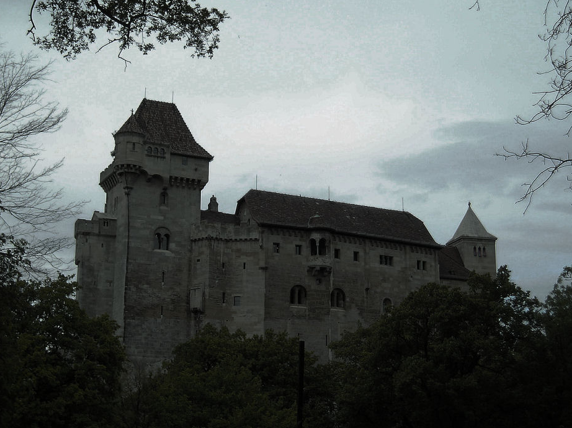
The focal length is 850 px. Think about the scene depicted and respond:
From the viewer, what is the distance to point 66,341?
44447mm

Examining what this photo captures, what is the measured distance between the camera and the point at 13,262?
76.4 ft

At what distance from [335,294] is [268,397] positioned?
2211cm

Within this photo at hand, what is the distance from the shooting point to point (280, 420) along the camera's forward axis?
49.3 m

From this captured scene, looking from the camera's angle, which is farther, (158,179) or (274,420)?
(158,179)

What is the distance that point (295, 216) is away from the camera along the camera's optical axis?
77124mm

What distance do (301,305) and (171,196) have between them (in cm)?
1469

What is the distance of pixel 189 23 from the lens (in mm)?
18554

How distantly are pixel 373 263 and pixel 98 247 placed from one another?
81.6 ft

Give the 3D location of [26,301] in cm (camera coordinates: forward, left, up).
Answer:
(2770, 841, -282)

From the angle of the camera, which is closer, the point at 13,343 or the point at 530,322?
the point at 13,343

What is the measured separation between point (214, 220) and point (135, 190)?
316 inches

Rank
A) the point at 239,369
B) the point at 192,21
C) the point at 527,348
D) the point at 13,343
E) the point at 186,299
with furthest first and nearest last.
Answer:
the point at 186,299, the point at 239,369, the point at 527,348, the point at 13,343, the point at 192,21

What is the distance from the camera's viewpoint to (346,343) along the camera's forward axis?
188 feet

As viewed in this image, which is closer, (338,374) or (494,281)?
(494,281)

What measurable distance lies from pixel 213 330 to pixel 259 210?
1570cm

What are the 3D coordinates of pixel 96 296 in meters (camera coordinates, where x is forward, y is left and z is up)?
(71.08, 15.76, -6.83)

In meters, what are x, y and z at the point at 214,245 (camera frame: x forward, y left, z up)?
(72.51, 6.02, -2.66)

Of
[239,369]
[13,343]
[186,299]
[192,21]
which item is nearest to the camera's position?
[192,21]

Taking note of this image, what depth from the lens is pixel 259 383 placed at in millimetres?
54116

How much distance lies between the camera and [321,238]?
75618mm

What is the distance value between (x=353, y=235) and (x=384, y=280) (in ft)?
16.6

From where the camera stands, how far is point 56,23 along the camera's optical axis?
18.6 meters
